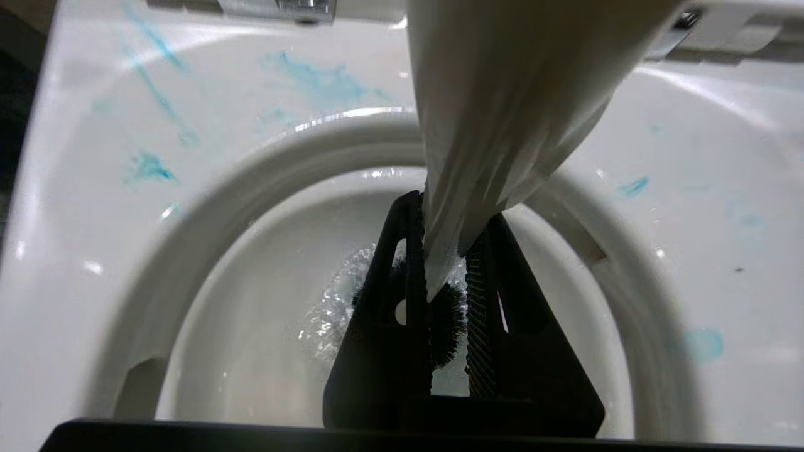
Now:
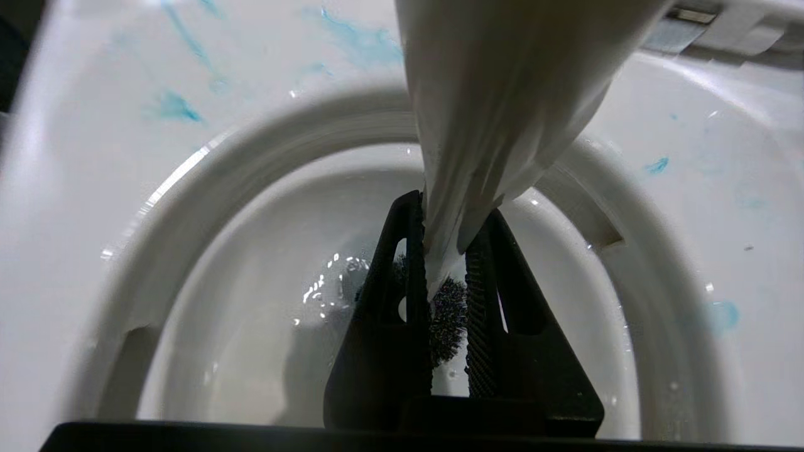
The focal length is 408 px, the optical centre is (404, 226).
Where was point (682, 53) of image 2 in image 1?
[667, 57]
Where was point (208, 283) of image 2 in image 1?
[209, 312]
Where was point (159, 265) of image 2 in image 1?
[153, 308]
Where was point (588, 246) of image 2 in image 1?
[579, 260]
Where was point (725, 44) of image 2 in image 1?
[716, 44]
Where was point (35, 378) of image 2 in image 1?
[50, 420]
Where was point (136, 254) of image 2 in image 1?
[127, 306]
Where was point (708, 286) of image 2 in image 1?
[692, 310]
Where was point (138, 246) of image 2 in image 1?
[128, 299]
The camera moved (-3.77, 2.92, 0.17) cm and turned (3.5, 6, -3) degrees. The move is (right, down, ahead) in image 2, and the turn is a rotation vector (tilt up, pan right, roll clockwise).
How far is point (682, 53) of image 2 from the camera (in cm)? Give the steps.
Match in image 1: (667, 57)
Lens distortion: small
Corrected for the turn = (667, 57) rotated by (-3.5, -6, 3) degrees = (612, 106)
Shift in x = 612 - 682 = -70 px
Pixels from centre = 612 - 404 = 208 px
Depth = (focal length · move right - pixels from centre · move ahead) / shift = (408 · (-3.77) - 208 · 0.17) / (-70) = (-1538.16 - 35.36) / (-70) = -1573.52 / (-70) = 22.5 cm
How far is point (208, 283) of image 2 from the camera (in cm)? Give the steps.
Match in image 1: (209, 312)
Lens distortion: small
Corrected for the turn = (209, 312) rotated by (-3.5, -6, 3) degrees = (145, 332)
Shift in x = 145 - 208 = -63 px
Pixels from centre = 145 - 404 = -259 px
Depth = (focal length · move right - pixels from centre · move ahead) / shift = (408 · (-3.77) - (-259) · 0.17) / (-63) = (-1538.16 - (-44.03)) / (-63) = -1494.13 / (-63) = 23.7 cm
